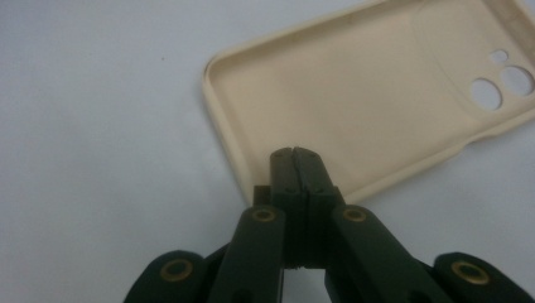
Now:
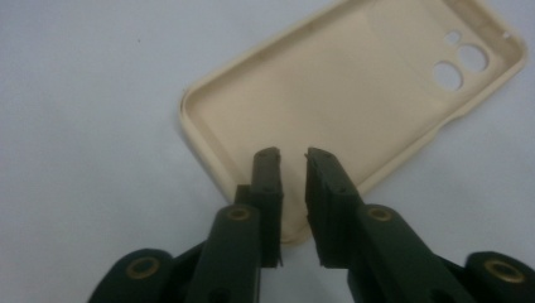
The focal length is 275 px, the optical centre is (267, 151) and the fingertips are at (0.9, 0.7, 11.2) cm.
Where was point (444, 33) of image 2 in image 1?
[491, 50]
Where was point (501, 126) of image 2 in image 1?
out of view
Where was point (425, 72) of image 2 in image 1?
[462, 86]
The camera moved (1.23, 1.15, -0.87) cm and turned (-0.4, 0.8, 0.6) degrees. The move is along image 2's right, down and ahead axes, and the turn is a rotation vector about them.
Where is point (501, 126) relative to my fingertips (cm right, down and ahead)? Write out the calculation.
Match in image 1: out of view, so can't triangulate
Depth by eye: about 14.3 cm
Right of the camera = (x - centre x) * depth / focal length = (501 - 267) * 14.3 / 275 = 12.2 cm
Down from the camera = (y - centre y) * depth / focal length = (126 - 151) * 14.3 / 275 = -1.3 cm
From the fingertips = (right, down, depth) - fingertips = (12.2, -1.3, 14.3) - (0.9, 0.7, 11.2) = (11.3, -2.0, 3.1) cm
Between the fingers? no
